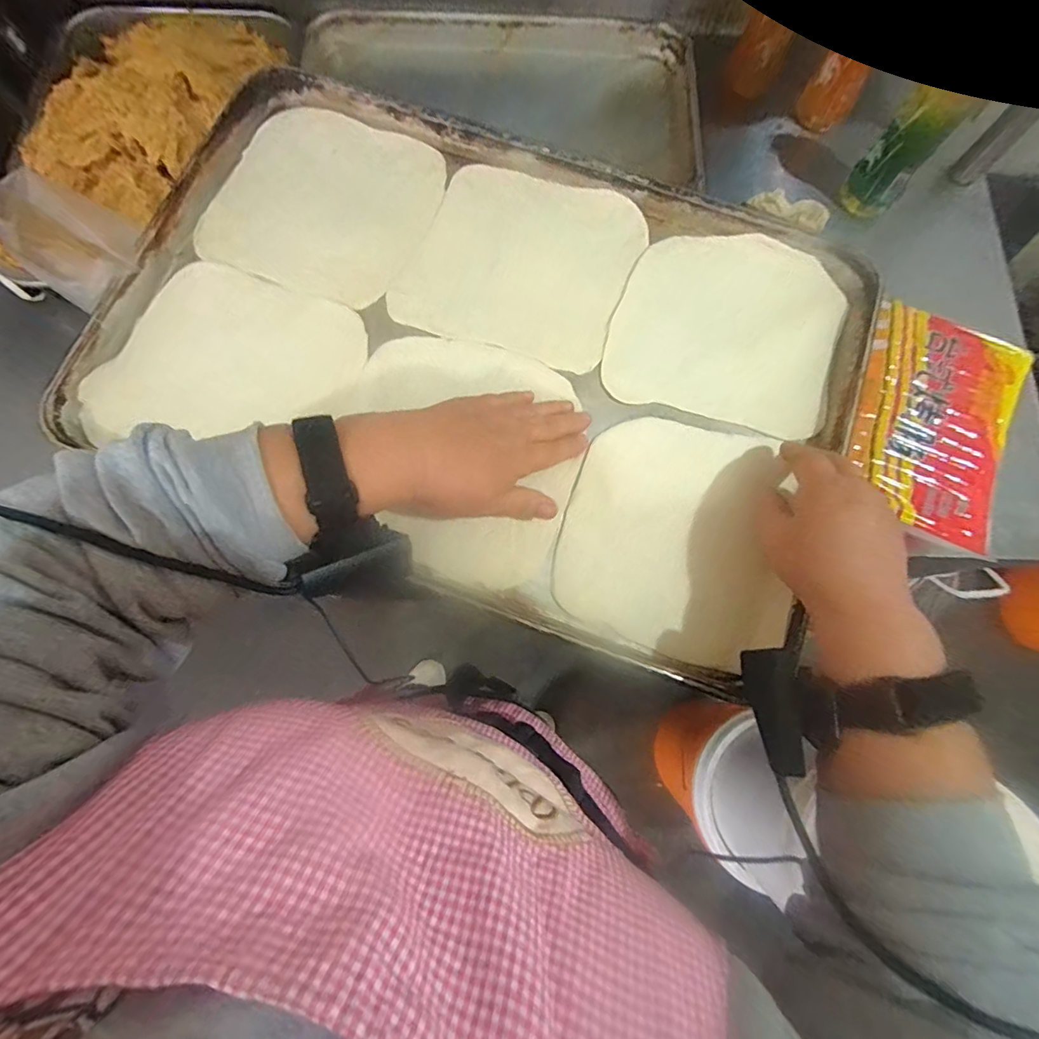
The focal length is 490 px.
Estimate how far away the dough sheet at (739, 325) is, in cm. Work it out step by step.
Edge pixels: (619, 300), (833, 352)
Actual size ≈ 19.4 cm
Size in pixels = √((833 − 619)² + (352 − 300)²) = 220 px
Depth = focal length × actual size / size in pixels = 490 × 19.4 / 220 = 43.2 cm
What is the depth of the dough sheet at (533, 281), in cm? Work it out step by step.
Edge pixels: (386, 292), (602, 353)
Actual size ≈ 20.2 cm
Size in pixels = √((602 − 386)² + (353 − 292)²) = 224 px
Depth = focal length × actual size / size in pixels = 490 × 20.2 / 224 = 44.2 cm
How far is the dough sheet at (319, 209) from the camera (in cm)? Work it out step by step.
Edge pixels: (229, 175), (423, 242)
Actual size ≈ 18.8 cm
Size in pixels = √((423 − 229)² + (242 − 175)²) = 205 px
Depth = focal length × actual size / size in pixels = 490 × 18.8 / 205 = 44.9 cm
